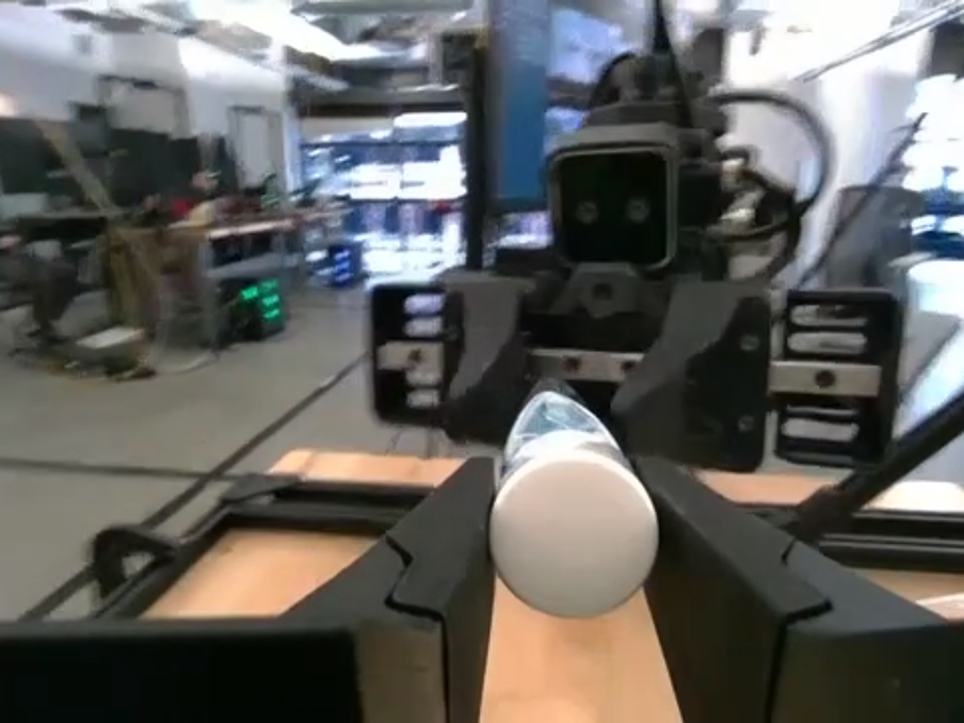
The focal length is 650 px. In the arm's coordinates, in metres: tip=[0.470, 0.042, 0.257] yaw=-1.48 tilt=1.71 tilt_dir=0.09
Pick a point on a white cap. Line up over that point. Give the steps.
White cap: at (571, 519)
Spot straight below the gripper: (563, 481)
Offset right in the image: about -0.001 m
Offset up in the image: about -0.024 m
Image right, in the arm's axes = (cos(yaw), sin(yaw)) = (cos(-1.48), sin(-1.48)) = (0.091, -0.996)
Image up, in the arm's axes = (-sin(yaw), cos(yaw)) = (0.996, 0.091)
Move = offset right * image right + offset up * image up = -0.001 * (0.091, -0.996) + (-0.024) * (0.996, 0.091) = (-0.024, -0.001) m
Target = tip + move = (0.470, 0.042) + (-0.024, -0.001) = (0.446, 0.041) m
Length of the move = sqrt((-0.024)^2 + (-0.001)^2) = 0.024 m
Lined up before the move (within 0.02 m)? 0.024 >= 0.02, so no
